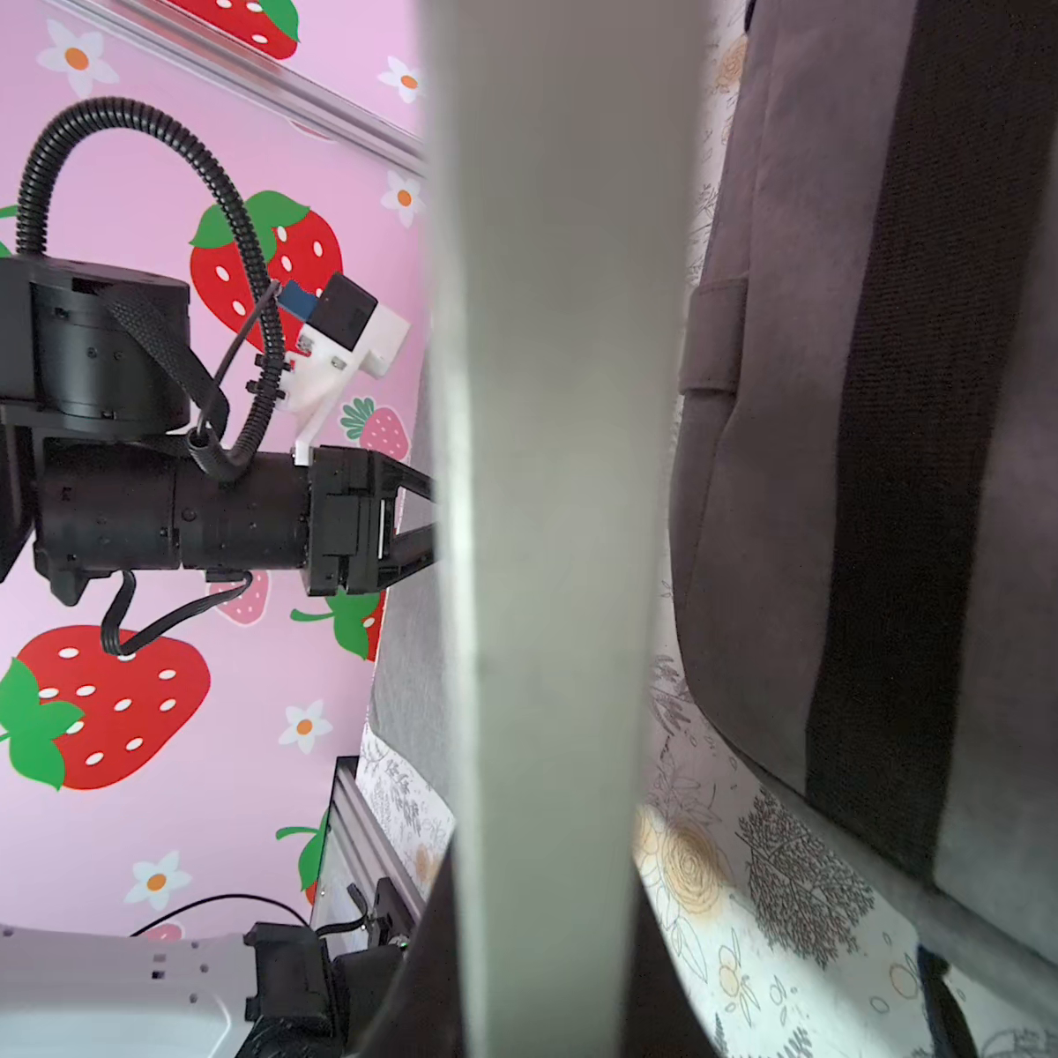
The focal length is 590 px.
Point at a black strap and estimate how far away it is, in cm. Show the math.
Location: (987, 49)
Edges: (841, 411), (989, 437)
Size in the image = sqrt((989 - 841)**2 + (437 - 411)**2) = 150 px
True size ~ 3.3 cm
Distance from the camera = focal length * true size / size in the image = 590 * 3.3 / 150 = 13.0 cm
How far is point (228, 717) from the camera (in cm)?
70.4
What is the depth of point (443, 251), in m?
0.037
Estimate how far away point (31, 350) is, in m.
0.216
